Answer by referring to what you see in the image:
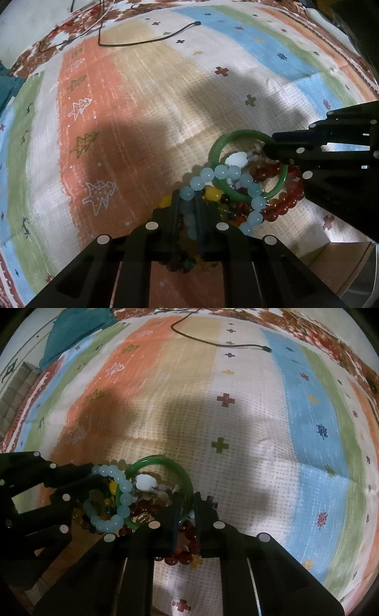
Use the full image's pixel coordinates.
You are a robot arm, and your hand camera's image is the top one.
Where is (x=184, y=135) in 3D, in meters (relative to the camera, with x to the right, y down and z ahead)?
(-0.005, -0.017, 0.151)

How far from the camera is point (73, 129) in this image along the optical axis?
0.156 meters

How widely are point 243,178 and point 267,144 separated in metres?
0.044

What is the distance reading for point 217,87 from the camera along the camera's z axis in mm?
172

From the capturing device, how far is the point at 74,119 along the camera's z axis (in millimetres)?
162

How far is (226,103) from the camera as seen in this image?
0.536ft

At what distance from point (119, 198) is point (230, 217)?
0.098m

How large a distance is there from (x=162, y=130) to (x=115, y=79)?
0.383 ft

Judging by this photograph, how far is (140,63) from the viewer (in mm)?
197

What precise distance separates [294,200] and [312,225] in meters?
0.041

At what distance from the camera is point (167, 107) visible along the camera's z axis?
163mm

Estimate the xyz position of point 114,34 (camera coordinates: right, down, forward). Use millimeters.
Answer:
(-170, -275, 250)

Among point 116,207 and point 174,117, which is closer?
point 116,207

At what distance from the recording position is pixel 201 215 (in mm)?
85

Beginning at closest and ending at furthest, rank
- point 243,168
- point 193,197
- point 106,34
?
point 193,197
point 243,168
point 106,34

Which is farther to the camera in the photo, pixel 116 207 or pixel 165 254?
pixel 116 207

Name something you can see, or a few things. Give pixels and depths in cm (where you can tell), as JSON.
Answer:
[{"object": "striped cloth", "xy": [132, 104], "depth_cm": 16.7}, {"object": "red bead bracelet", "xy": [286, 207]}, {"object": "pale blue bead bracelet", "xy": [224, 172]}, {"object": "black cable", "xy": [145, 41]}]

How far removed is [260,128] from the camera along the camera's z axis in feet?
0.499
